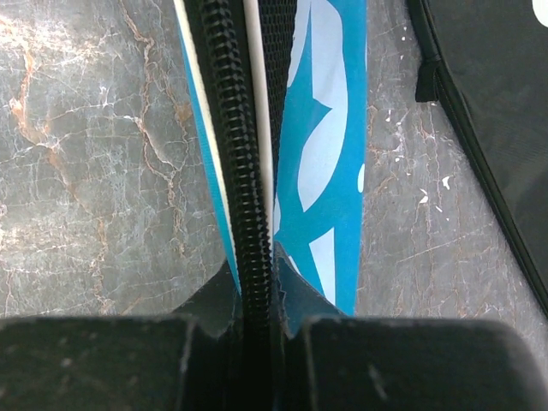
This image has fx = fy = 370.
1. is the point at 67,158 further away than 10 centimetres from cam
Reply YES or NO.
YES
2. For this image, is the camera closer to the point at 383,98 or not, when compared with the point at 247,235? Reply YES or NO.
NO
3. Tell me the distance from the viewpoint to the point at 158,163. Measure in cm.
23.1 centimetres
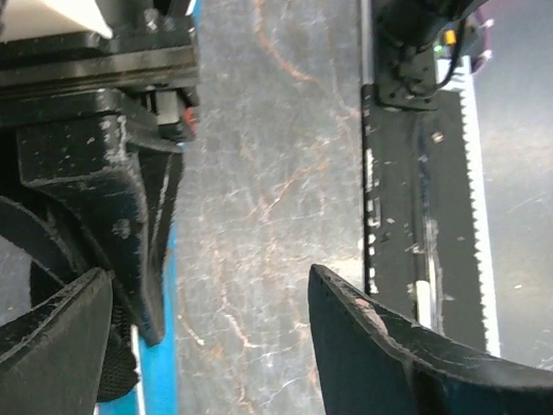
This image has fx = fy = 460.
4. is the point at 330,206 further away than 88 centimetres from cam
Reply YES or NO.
NO
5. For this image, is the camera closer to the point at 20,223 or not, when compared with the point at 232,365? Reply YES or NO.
YES
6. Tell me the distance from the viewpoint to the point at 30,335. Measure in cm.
8.3 centimetres
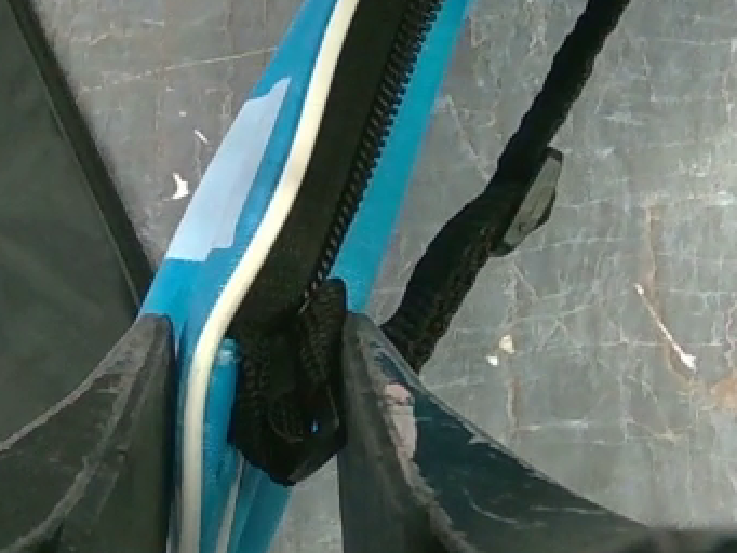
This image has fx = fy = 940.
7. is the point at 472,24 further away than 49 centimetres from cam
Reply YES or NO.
NO
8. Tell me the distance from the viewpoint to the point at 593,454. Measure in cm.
33.7 centimetres
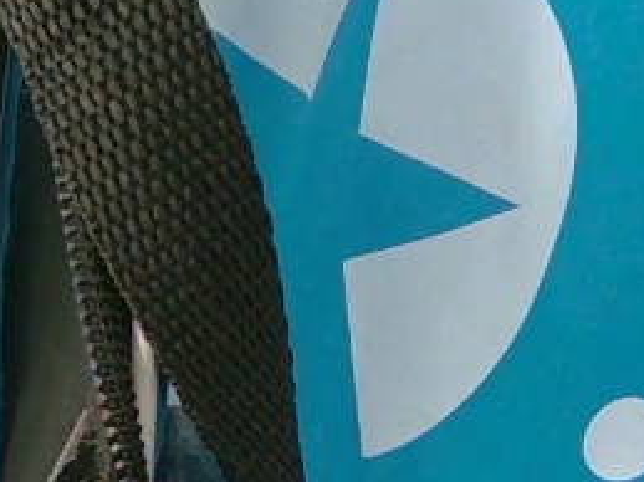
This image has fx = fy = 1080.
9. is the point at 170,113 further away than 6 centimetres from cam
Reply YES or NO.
YES
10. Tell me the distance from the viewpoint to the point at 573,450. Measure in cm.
21.4 centimetres
